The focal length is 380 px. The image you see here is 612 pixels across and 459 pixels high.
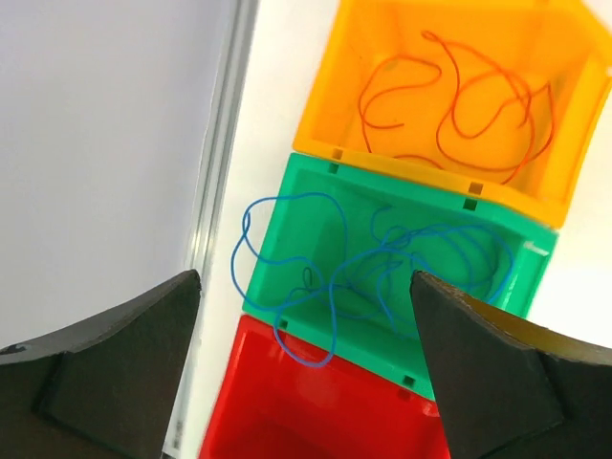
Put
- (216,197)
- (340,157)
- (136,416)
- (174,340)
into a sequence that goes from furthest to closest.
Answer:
(216,197)
(340,157)
(174,340)
(136,416)

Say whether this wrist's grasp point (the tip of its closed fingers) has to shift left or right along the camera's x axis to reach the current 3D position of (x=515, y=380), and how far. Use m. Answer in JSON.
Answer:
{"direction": "right", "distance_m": 0.043}

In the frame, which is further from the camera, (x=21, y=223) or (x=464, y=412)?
(x=21, y=223)

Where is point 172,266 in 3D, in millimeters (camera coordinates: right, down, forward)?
(-158, 36, 434)

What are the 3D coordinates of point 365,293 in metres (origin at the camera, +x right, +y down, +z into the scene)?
(0.048, 0.048, 0.314)

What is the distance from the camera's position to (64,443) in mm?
70

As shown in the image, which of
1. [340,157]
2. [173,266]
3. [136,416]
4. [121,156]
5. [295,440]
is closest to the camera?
[136,416]

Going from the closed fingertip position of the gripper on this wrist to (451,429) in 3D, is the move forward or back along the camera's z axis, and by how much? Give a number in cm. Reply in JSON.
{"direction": "back", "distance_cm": 4.0}

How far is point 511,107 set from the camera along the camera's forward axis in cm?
27.5

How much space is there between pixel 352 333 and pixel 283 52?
0.272 metres

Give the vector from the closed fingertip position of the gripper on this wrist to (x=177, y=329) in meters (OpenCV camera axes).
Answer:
(-0.042, 0.014, -0.026)

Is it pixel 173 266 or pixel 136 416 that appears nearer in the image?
pixel 136 416

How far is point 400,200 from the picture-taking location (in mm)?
249

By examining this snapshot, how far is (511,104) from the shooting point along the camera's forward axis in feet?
0.903

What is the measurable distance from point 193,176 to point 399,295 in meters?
0.278

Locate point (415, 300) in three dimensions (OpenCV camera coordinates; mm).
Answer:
(42, 26, 147)

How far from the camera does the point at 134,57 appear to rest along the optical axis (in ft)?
1.134

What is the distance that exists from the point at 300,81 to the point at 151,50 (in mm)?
149

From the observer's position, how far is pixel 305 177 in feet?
0.878

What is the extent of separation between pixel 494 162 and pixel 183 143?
318mm

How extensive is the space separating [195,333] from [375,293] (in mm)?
194

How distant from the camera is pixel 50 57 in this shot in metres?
0.281

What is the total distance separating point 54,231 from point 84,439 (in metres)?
0.290

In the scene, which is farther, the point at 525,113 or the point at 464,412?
the point at 525,113

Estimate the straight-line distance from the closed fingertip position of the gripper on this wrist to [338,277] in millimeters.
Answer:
177

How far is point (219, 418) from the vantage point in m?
0.273

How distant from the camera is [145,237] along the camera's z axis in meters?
0.396
